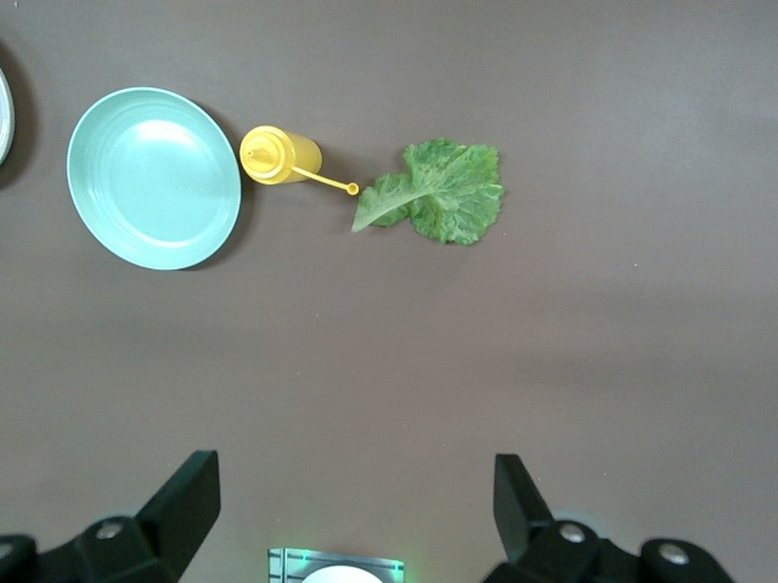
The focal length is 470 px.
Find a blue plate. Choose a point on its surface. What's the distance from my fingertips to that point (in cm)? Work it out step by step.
Where the fingertips would meet: at (361, 464), depth: about 16.4 cm
Blue plate: at (152, 164), depth: about 53.5 cm
Forward = object depth - fingertip depth = 53.5 - 16.4 = 37.1 cm
Right of the fingertips: about -26.3 cm
Down from the fingertips: about -20.8 cm
Distance = sqrt(forward^2 + right^2 + down^2) = sqrt(37.1^2 + (-26.3)^2 + (-20.8)^2) = 50.0 cm
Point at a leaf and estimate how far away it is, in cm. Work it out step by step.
Position in the image: (450, 191)
Edges: (376, 182), (501, 197)
Apparent size = sqrt((501 - 376)^2 + (197 - 182)^2) = 126 px
Real size: about 13.9 cm
Distance = focal length * real size / apparent size = 470 * 13.9 / 126 = 51.8 cm
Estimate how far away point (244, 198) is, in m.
0.55
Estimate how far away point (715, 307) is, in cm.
55.2
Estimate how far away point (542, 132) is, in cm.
51.1
